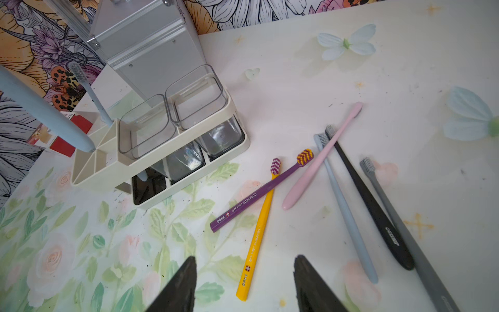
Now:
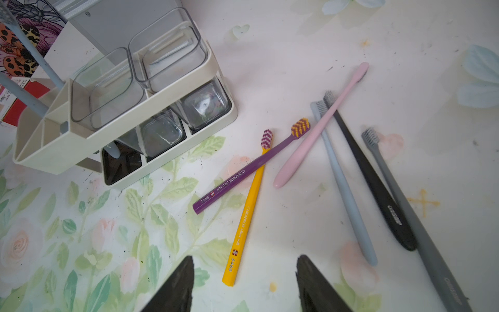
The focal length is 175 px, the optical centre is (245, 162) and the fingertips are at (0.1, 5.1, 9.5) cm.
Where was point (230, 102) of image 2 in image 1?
[244, 134]
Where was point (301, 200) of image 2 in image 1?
[307, 221]
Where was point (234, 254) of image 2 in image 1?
[246, 270]
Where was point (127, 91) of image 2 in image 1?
[164, 129]
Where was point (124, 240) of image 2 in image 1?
[147, 256]
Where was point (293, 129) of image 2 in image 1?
[298, 158]
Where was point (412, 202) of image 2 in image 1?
[408, 225]
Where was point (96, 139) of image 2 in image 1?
[135, 166]
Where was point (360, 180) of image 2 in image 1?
[360, 203]
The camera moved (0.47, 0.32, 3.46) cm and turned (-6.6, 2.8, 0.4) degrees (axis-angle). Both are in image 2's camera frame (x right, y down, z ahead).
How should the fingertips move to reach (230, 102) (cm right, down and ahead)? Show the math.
Same point in image 1: (244, 134)
Lens distortion: small, but non-square pixels can throw off triangulation
Depth by eye ≈ 25.4 cm
Right of the camera ≈ -2.1 cm
Down from the camera ≈ -8.2 cm
From the fingertips = (right, down, depth) - fingertips = (-2.1, -8.2, 25.4) - (0.1, 5.1, 9.5) = (-2.2, -13.3, 15.9) cm
Would closing now pinch that exact spot? no
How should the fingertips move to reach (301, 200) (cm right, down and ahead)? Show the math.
Same point in image 1: (307, 221)
Lens distortion: small
Corrected for the turn = (307, 221) rotated by (6.6, -2.8, -0.4) degrees = (296, 198)
Shift in x = 296 - 301 = -5 px, too small to triangulate
Depth by eye ≈ 20.7 cm
Right of the camera ≈ 6.7 cm
Down from the camera ≈ 4.2 cm
From the fingertips = (right, down, depth) - fingertips = (6.7, 4.2, 20.7) - (0.1, 5.1, 9.5) = (6.6, -0.9, 11.2) cm
Would closing now pinch that exact spot? no
